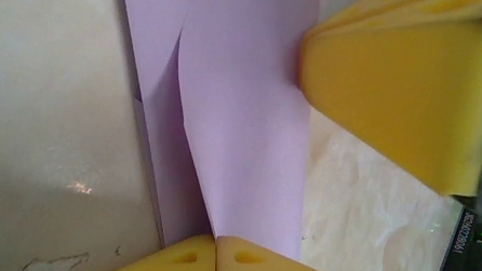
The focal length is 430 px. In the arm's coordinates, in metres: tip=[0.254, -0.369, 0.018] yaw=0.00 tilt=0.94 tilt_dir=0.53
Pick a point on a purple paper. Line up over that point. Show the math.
Purple paper: at (254, 4)
Where the gripper would land: (193, 250)
Offset right in the image ≈ 0.017 m
Offset up in the image ≈ 0.058 m
Image right, in the arm's axes = (cos(yaw), sin(yaw)) = (cos(0.00), sin(0.00)) = (1.000, 0.000)
Image up, in the arm's axes = (-sin(yaw), cos(yaw)) = (0.000, 1.000)
Move = offset right × image right + offset up × image up = 0.017 × (1.000, 0.000) + 0.058 × (0.000, 1.000) = (0.017, 0.058) m
New position = tip + move = (0.254, -0.369) + (0.017, 0.058) = (0.271, -0.311) m
Length of the move = √(0.017² + 0.058²) = 0.060 m
Lined up before moving (within 0.02 m)? 0.060 ≥ 0.02, so no
